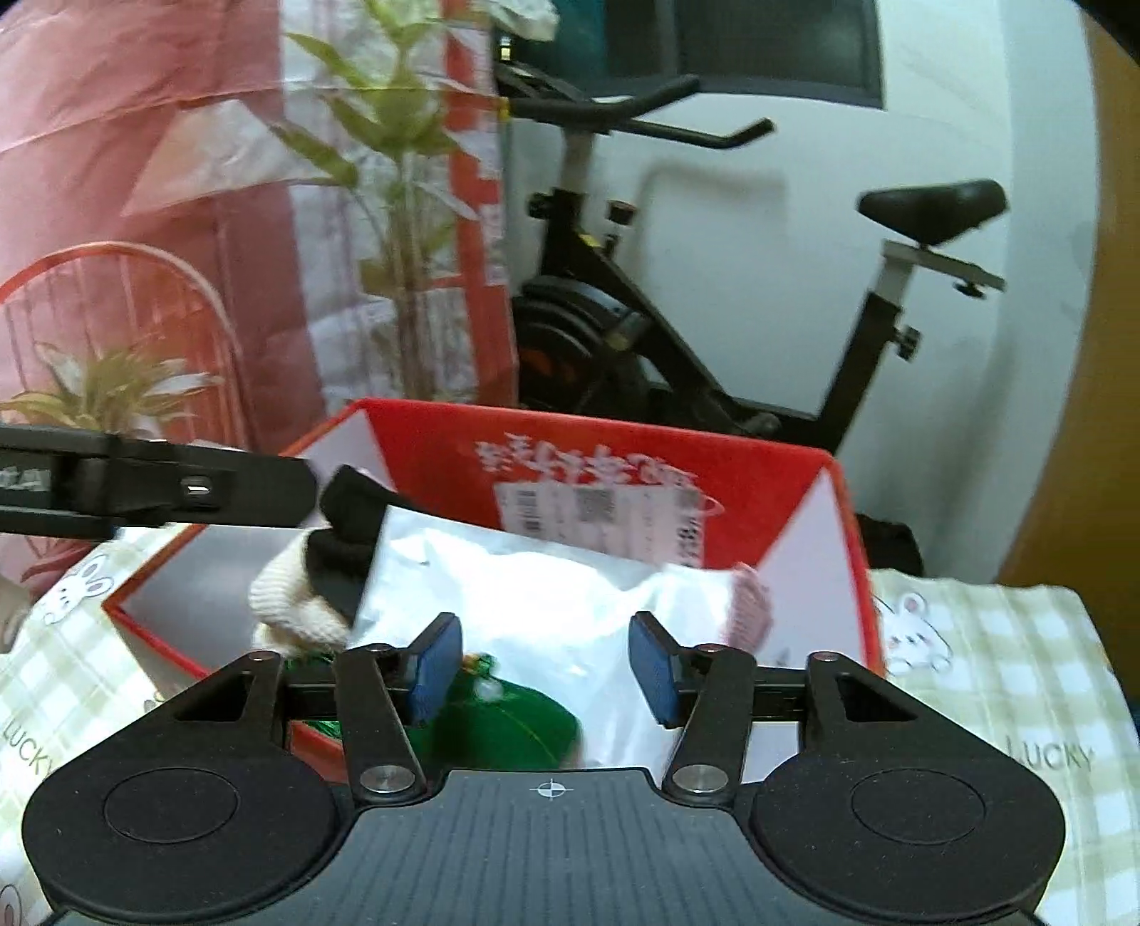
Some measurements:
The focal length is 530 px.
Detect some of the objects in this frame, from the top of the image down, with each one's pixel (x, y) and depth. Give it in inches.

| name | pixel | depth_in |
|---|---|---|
| green potted plant | [397, 119] | 24.0 |
| black exercise bike | [590, 341] | 38.2 |
| red cardboard box | [648, 493] | 12.2 |
| black glove | [339, 558] | 9.5 |
| white plastic bag | [553, 619] | 8.2 |
| white knitted glove | [294, 621] | 9.3 |

